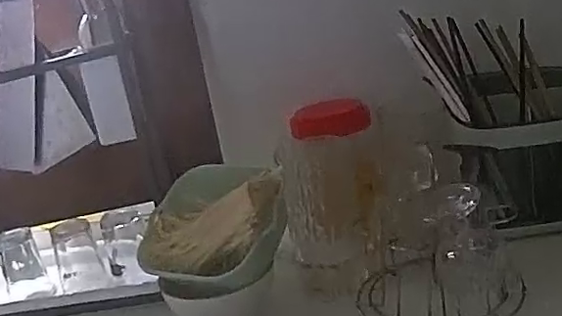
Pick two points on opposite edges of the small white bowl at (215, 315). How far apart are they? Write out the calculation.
True size ≈ 8.9 cm
Edges: (172, 312), (262, 301)
Size in pixels = √((262 - 172)² + (312 - 301)²) = 91 px
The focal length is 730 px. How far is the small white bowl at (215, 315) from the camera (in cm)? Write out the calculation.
Depth = focal length × true size / size in pixels = 730 × 8.9 / 91 = 71.4 cm
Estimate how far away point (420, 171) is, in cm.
70.7
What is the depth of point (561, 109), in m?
0.77
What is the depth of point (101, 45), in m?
0.69
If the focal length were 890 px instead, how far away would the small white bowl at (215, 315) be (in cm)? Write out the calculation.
Depth = focal length × true size / size in pixels = 890 × 8.9 / 91 = 87.0 cm
